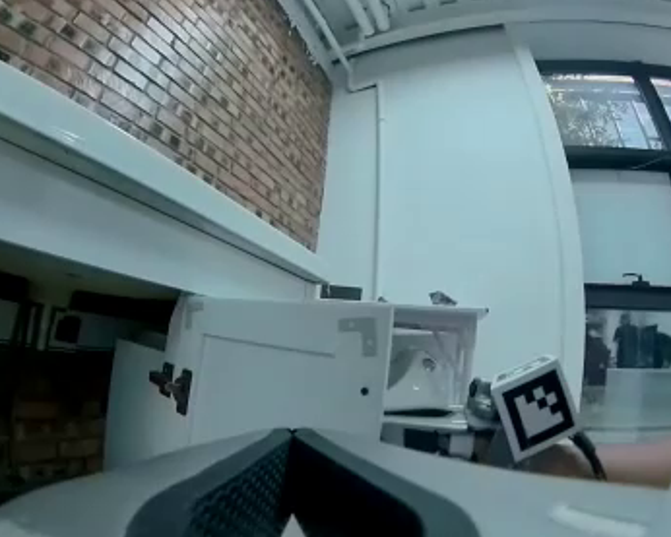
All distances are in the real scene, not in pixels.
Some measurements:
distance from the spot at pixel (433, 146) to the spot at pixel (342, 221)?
2.2 ft.
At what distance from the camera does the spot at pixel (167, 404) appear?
1.1 ft.
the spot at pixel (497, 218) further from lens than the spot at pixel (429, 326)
Yes.
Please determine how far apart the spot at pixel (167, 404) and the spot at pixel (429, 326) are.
2.7 ft.
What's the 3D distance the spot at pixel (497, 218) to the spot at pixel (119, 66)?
5.3 ft.
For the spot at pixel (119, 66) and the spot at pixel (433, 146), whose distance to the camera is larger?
The spot at pixel (433, 146).
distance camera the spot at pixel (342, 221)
5.4 ft.
